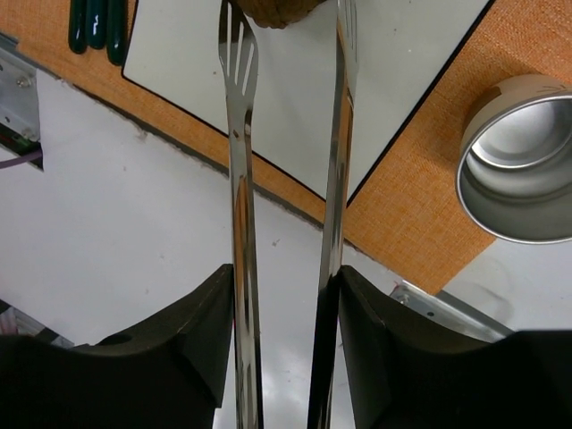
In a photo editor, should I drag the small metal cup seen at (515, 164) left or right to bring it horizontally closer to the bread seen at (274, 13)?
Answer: Left.
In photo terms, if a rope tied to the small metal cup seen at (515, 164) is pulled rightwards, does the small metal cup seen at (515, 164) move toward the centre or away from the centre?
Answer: Away from the centre.
